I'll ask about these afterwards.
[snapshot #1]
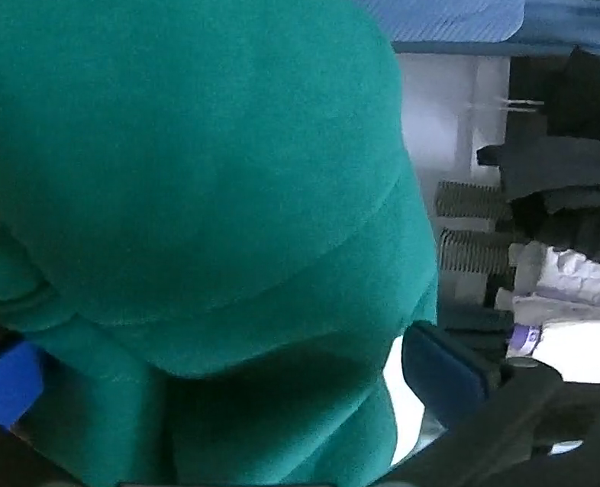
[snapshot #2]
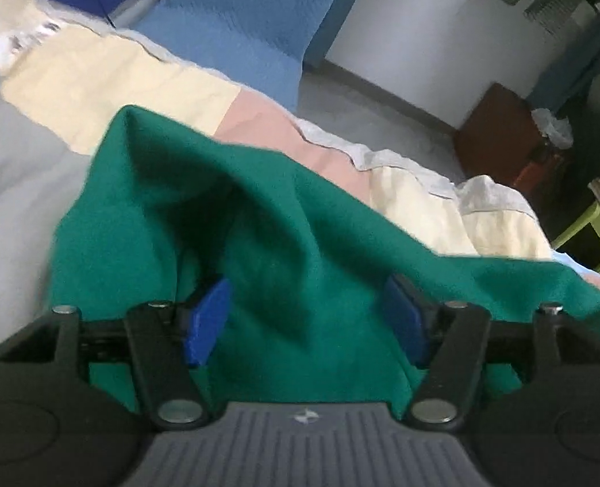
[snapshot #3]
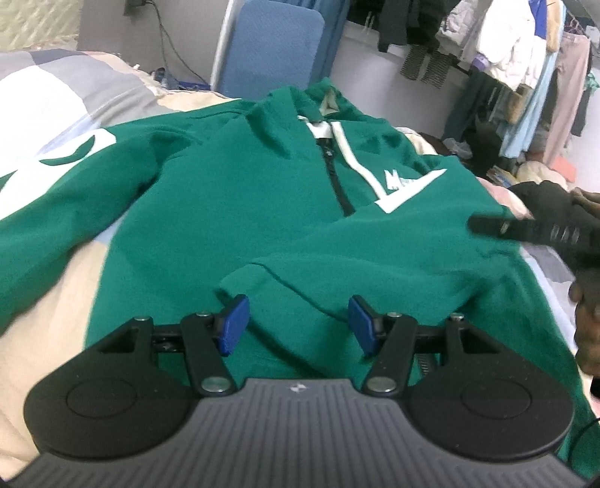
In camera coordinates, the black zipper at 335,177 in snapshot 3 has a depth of 0.37m.
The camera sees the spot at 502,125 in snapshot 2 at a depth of 1.89m.
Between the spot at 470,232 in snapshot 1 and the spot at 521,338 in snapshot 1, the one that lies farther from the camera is the spot at 470,232 in snapshot 1.
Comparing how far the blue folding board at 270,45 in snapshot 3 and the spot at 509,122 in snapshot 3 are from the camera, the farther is the spot at 509,122 in snapshot 3.
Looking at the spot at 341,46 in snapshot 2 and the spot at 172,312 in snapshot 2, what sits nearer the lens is the spot at 172,312 in snapshot 2.
